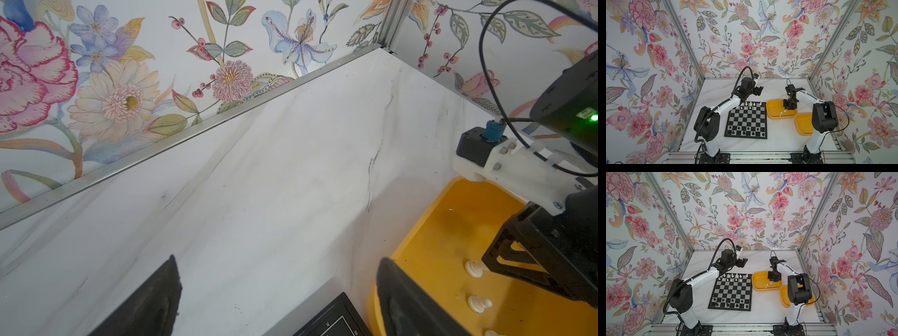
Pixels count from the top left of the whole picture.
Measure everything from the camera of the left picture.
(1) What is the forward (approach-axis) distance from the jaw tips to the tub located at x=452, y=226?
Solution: 17.9 cm or so.
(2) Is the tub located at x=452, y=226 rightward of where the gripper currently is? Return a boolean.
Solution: true
